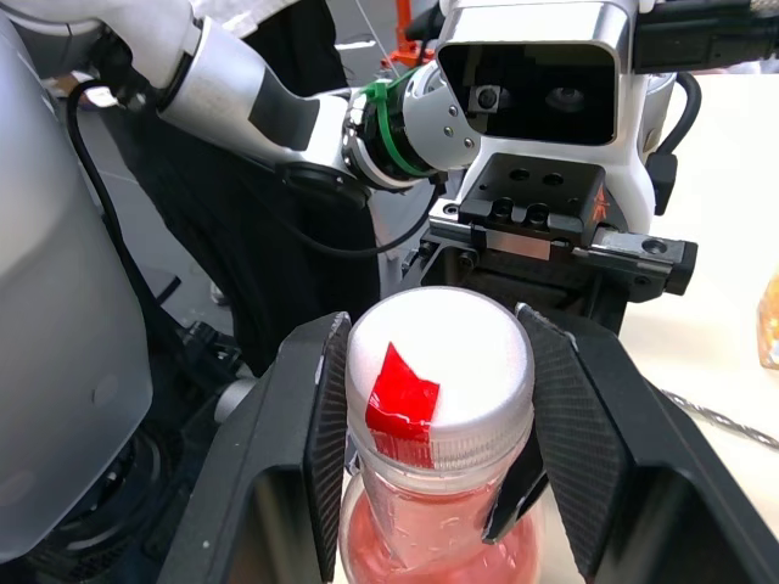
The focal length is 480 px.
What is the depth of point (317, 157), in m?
0.309
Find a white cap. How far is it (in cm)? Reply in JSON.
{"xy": [440, 359], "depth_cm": 8.7}
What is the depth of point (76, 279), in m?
0.258
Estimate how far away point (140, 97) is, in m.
0.262
